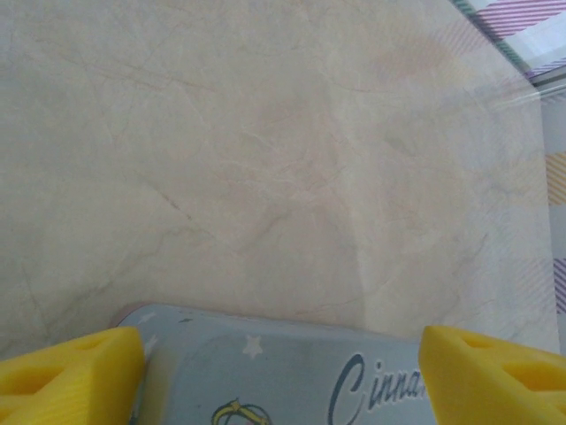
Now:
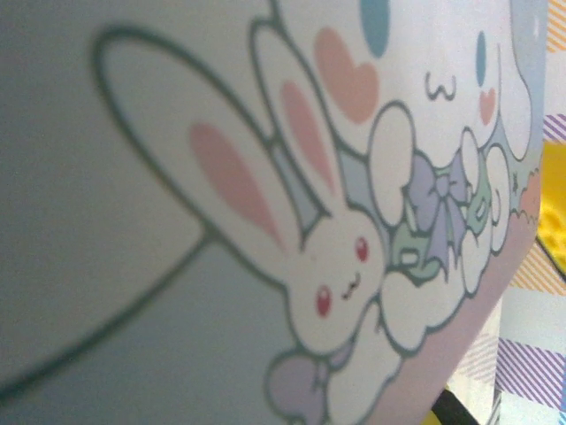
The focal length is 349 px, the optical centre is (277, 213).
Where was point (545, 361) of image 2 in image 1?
out of view
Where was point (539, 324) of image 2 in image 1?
out of view
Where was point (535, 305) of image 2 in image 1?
out of view
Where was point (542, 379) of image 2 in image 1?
out of view
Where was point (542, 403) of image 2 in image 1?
out of view
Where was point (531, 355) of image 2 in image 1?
out of view
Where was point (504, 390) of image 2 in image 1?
out of view
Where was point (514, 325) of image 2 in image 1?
out of view
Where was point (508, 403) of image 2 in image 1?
out of view
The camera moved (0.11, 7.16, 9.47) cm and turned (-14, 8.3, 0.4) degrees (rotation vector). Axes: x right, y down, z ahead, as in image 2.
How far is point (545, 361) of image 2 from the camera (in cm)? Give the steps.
In image 1: out of view, so can't triangulate
Estimated depth ≈ 52.3 cm
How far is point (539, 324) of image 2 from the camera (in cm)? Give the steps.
In image 1: out of view, so can't triangulate
Estimated depth ≈ 52.5 cm
